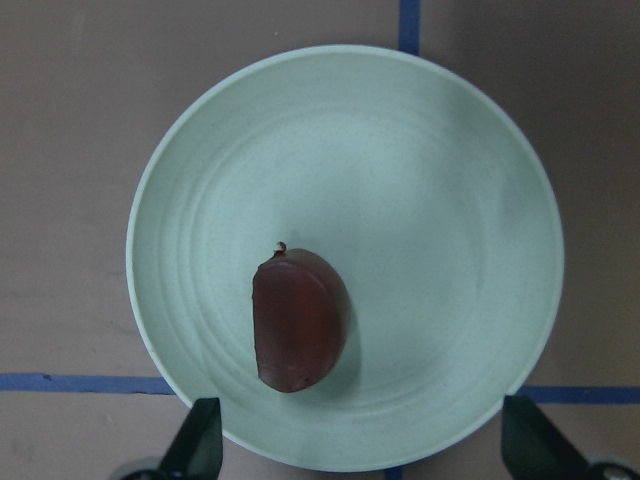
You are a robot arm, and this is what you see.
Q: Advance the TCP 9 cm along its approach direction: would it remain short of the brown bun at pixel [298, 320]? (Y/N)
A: N
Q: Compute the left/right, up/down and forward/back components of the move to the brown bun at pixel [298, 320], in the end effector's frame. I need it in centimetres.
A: 2.3 cm left / 2.0 cm up / 3.9 cm forward
